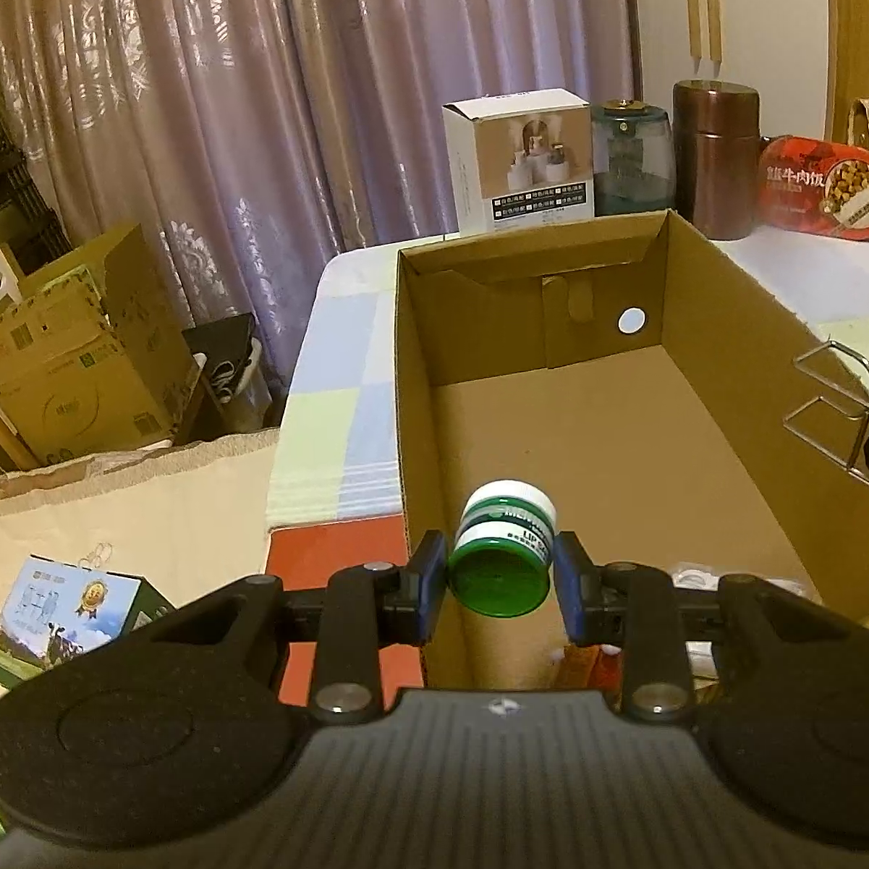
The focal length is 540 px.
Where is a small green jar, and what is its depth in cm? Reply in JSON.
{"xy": [502, 550], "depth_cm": 13.9}
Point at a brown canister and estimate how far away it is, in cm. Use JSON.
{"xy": [715, 116], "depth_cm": 52.4}
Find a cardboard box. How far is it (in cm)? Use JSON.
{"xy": [518, 152], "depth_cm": 50.6}
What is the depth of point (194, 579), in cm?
63.7
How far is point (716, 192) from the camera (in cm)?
58.5
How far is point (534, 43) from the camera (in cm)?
115.8
